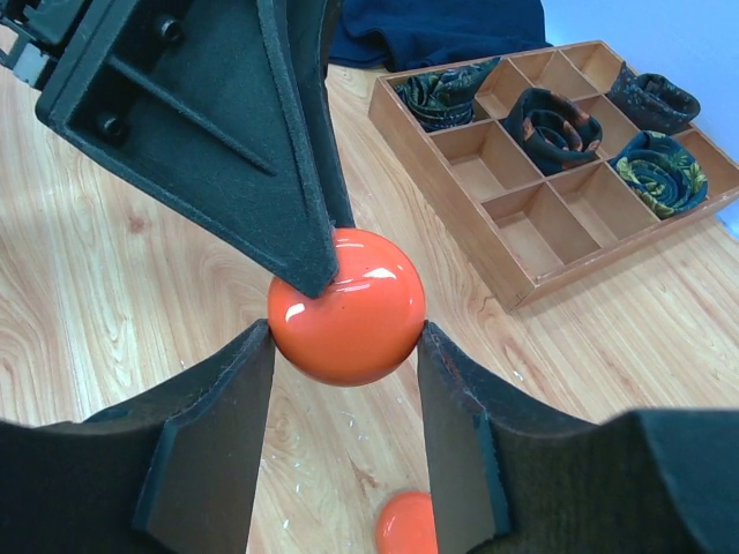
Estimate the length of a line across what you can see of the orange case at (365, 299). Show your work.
True span ~ 4.7 cm
Endpoints: (288, 359), (411, 264)
Span in the image = sqrt((411 - 288)**2 + (359 - 264)**2) = 155 px
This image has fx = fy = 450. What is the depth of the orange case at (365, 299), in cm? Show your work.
Depth = focal length * true span / span in the image = 450 * 4.7 / 155 = 13.6 cm
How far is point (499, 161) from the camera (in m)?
0.458
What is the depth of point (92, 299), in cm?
32.3
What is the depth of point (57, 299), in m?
0.318
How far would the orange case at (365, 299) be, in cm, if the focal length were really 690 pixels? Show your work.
Depth = focal length * true span / span in the image = 690 * 4.7 / 155 = 20.9 cm
